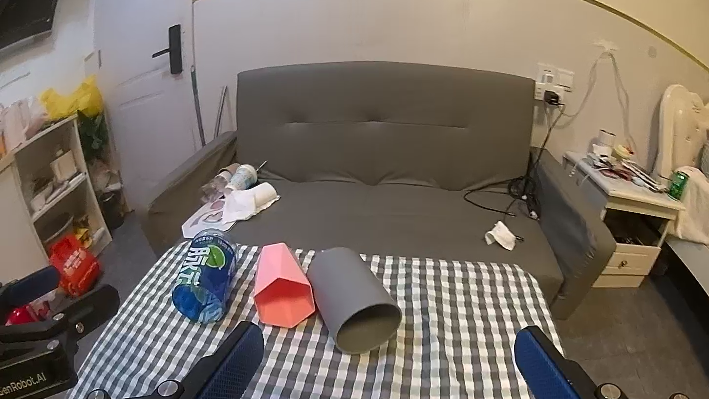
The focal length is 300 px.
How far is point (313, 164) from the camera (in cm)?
109.5
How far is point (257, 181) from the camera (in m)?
1.089
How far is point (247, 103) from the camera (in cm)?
102.5
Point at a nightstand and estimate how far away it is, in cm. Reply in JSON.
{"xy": [631, 261], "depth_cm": 98.1}
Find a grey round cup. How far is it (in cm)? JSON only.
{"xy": [340, 290], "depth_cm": 27.9}
